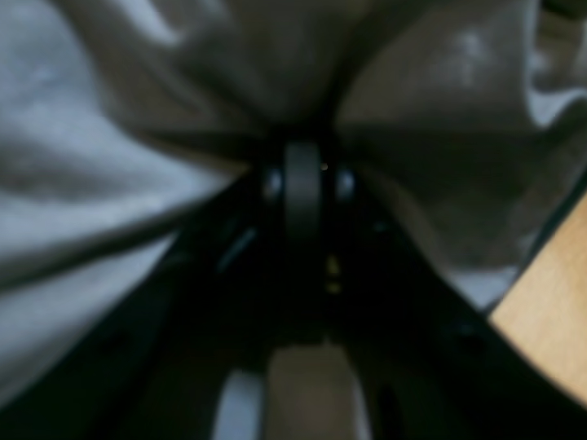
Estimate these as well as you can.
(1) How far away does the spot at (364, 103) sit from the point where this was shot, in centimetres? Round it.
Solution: 10cm
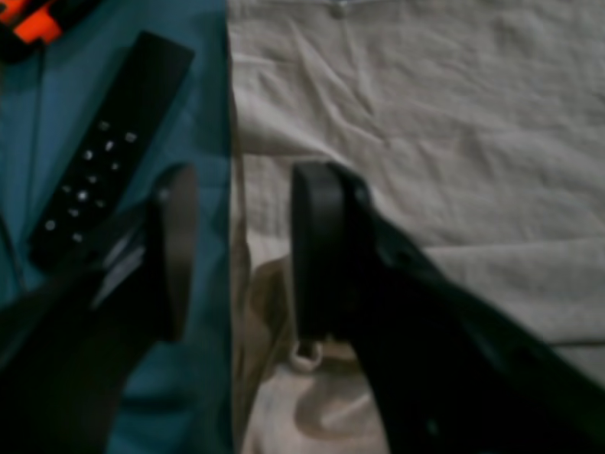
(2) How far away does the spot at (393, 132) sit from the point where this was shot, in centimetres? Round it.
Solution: 27cm
